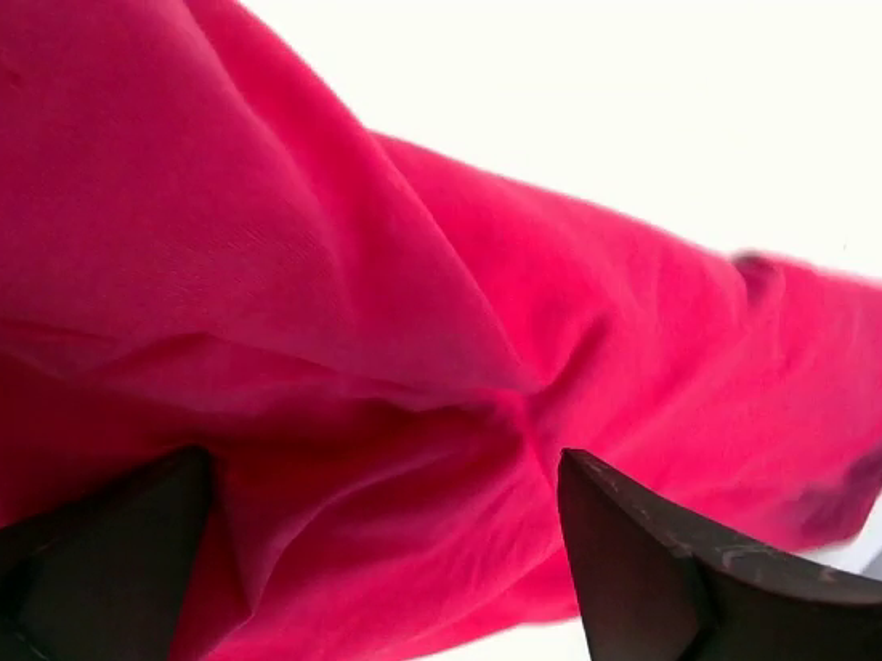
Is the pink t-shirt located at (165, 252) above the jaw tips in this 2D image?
Yes
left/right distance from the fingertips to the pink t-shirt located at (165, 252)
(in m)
Left: 0.033m
